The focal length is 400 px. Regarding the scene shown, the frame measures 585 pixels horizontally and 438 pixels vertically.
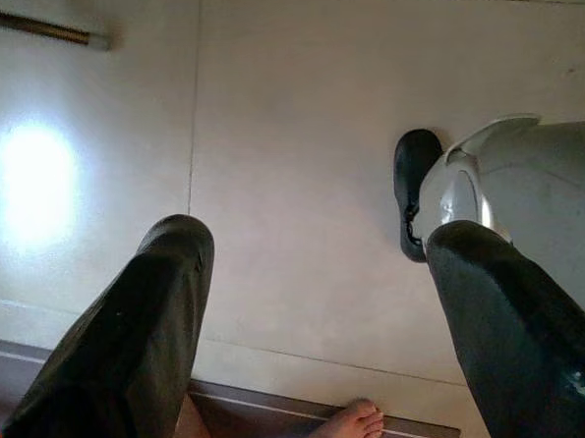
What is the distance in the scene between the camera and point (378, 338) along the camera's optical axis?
2.097 feet

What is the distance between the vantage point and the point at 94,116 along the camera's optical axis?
2.124 ft

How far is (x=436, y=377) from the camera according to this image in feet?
2.079

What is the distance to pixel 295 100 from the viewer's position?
592 millimetres

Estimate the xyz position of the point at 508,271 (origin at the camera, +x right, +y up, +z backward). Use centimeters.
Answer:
(3.9, -0.9, -7.1)

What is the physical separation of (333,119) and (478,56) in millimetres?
212

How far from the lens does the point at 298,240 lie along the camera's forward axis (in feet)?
2.082

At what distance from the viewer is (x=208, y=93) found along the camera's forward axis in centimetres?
61.4

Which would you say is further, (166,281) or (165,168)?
(165,168)

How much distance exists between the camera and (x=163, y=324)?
0.064 metres

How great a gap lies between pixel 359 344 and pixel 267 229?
0.236 metres

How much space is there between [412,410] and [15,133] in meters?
0.801

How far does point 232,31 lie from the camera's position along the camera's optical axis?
0.586 metres

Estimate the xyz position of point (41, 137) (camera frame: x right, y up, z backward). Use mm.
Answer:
(-416, 135, -669)

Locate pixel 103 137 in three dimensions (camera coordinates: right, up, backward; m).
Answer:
(-0.305, 0.131, -0.653)

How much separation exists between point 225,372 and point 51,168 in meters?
0.454

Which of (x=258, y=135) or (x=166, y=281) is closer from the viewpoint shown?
(x=166, y=281)

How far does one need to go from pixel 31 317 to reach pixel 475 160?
79.2 centimetres

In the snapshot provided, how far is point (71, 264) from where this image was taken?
0.703 meters

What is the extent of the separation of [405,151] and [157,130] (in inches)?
15.01
